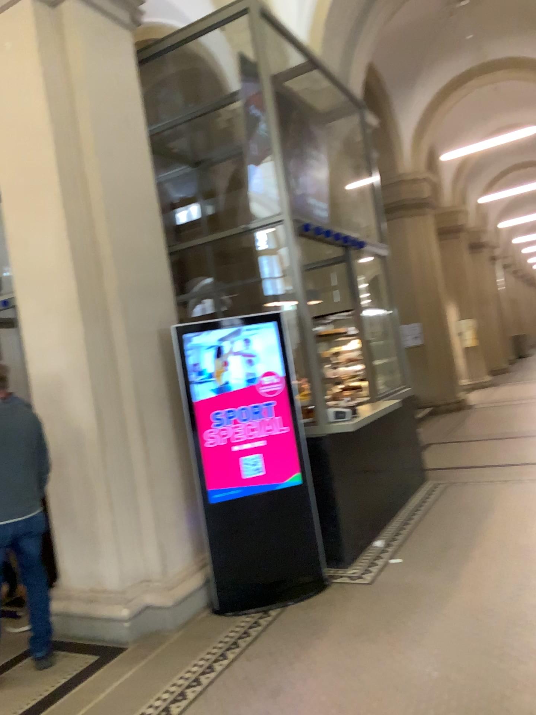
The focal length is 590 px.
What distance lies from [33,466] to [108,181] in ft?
5.93

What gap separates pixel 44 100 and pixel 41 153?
1.04 ft

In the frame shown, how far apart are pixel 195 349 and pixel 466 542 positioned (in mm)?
2308

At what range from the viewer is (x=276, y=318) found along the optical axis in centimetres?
400

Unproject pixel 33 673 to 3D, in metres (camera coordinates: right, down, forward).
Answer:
(-1.28, 1.73, 3.22)

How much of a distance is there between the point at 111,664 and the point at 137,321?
199cm

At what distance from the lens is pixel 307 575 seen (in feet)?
12.8

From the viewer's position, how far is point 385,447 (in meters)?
4.84

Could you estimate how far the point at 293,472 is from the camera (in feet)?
12.9

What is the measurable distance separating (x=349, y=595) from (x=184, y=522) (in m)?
1.12

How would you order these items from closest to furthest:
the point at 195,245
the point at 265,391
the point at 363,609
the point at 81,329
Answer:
the point at 363,609 < the point at 81,329 < the point at 265,391 < the point at 195,245

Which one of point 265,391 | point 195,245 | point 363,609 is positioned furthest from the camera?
point 195,245

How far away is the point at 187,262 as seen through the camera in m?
4.89

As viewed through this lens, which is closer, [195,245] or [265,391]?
[265,391]

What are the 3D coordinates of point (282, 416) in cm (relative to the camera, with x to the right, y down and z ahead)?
(9, 40, 393)

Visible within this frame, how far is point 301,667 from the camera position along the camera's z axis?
2.86m

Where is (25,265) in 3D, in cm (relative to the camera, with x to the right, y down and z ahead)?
(-157, -58, 381)

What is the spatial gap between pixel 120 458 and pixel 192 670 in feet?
4.22

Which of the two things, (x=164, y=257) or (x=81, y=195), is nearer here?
(x=81, y=195)

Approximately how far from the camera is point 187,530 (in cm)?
381

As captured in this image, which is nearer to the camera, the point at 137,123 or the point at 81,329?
the point at 81,329

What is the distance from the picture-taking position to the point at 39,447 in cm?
344

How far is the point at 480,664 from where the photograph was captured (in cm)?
264
